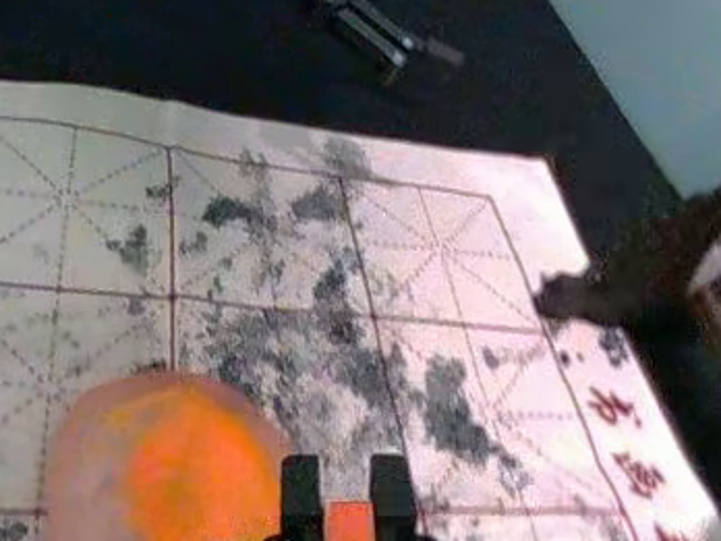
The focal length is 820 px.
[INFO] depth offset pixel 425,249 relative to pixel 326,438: 4 inches.
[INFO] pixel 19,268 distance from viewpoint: 14 inches.
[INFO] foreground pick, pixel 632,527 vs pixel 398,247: Pixel 632,527.
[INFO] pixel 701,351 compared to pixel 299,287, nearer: Pixel 299,287.
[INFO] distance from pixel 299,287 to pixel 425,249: 3 inches.
